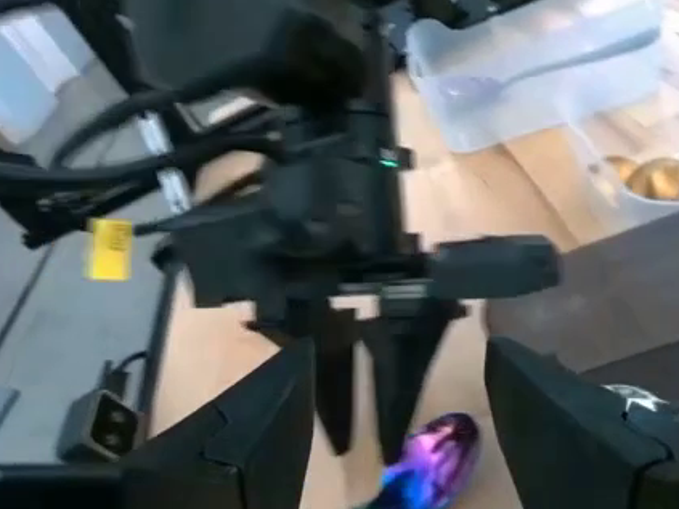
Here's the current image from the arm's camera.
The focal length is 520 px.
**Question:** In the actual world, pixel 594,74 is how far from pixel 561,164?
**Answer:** approximately 8.3 centimeters

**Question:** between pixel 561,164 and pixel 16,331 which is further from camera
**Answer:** pixel 16,331

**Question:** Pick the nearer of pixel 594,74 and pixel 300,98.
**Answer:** pixel 300,98

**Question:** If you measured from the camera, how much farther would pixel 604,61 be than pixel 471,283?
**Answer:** approximately 22.9 centimeters

